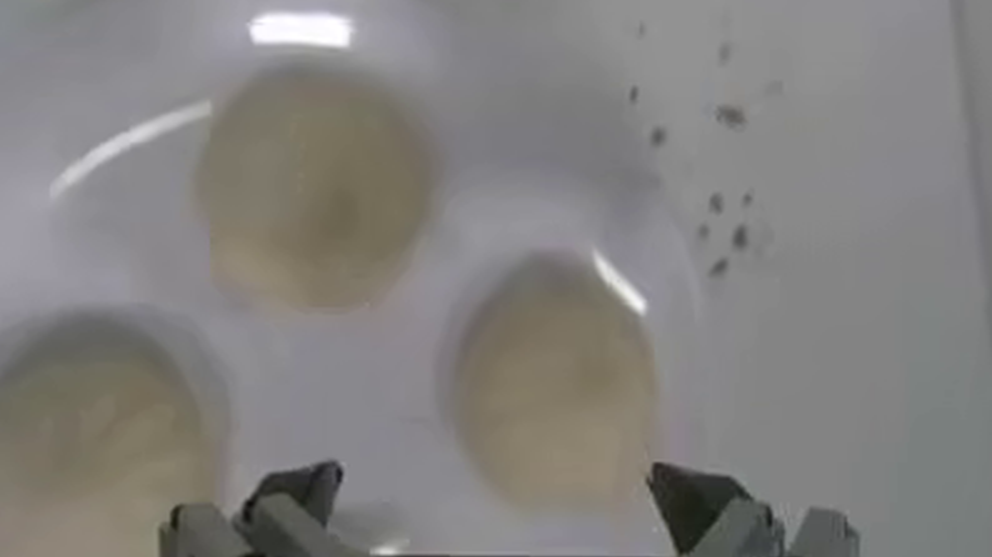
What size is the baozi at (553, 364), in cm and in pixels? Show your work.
Real size ≈ 10.0 cm
Edge pixels: (553, 258), (553, 508)
Apparent size = 508 - 258 = 250 px
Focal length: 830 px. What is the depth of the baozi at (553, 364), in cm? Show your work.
Depth = focal length * real size / apparent size = 830 * 10.0 / 250 = 33.2 cm
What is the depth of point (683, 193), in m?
0.37
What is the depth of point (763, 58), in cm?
39.2
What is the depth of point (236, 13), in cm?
28.7
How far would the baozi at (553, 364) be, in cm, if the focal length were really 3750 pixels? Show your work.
Depth = focal length * real size / apparent size = 3750 * 10.0 / 250 = 150.0 cm
